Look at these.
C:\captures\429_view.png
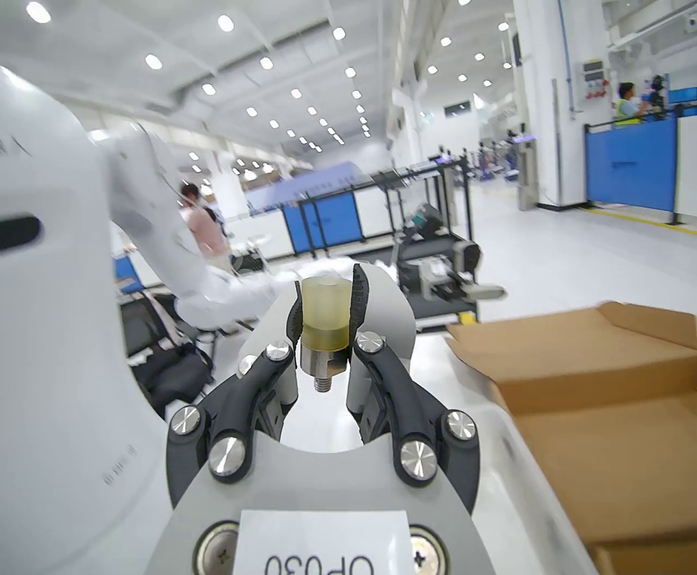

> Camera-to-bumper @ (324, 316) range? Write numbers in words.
Twelve centimetres.
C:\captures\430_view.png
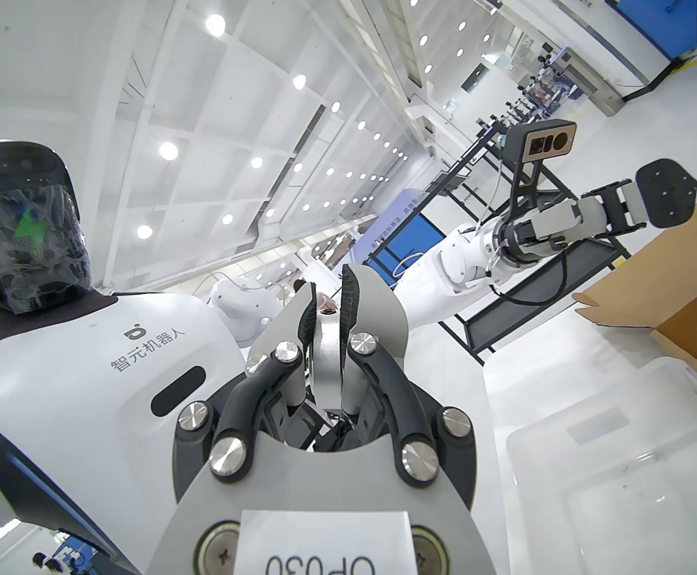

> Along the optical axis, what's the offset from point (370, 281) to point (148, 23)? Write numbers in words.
Two hundred thirteen centimetres.
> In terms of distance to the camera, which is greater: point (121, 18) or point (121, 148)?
Point (121, 148).
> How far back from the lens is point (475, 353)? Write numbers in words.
One hundred twenty-one centimetres.
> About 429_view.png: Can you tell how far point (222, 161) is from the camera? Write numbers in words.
Five hundred six centimetres.
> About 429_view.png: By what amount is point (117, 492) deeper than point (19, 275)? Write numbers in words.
Seven centimetres.
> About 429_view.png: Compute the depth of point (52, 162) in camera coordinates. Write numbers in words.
Twenty centimetres.
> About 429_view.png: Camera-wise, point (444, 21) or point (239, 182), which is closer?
Point (444, 21).
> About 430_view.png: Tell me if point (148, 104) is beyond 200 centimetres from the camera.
Yep.
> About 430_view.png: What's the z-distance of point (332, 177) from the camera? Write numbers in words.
Six hundred ten centimetres.
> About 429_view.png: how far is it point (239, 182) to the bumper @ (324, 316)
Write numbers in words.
Five hundred seventy-nine centimetres.
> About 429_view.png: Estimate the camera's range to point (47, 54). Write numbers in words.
Two hundred sixty centimetres.
